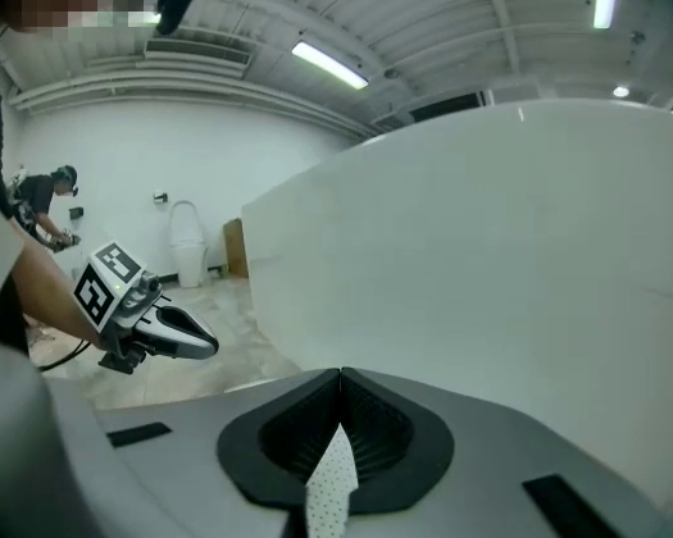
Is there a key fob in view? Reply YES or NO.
NO.

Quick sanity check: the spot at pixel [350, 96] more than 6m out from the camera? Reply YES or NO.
NO.

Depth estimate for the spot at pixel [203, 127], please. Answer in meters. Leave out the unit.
2.05

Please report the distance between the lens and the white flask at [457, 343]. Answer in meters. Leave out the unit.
Not found.

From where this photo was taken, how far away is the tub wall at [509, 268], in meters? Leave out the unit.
0.17

